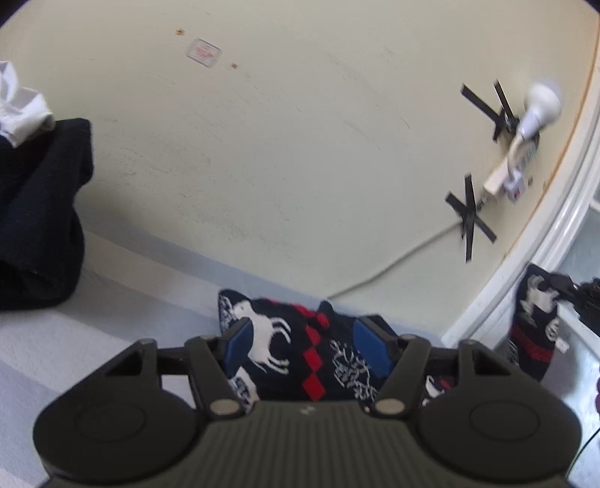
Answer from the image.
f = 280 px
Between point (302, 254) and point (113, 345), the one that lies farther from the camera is point (302, 254).
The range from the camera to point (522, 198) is 47.5 centimeters.
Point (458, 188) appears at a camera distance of 40.6 centimeters.
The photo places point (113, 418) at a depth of 4.4 centimeters.
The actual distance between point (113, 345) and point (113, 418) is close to 12.7 centimeters.
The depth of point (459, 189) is 40.8 centimeters.
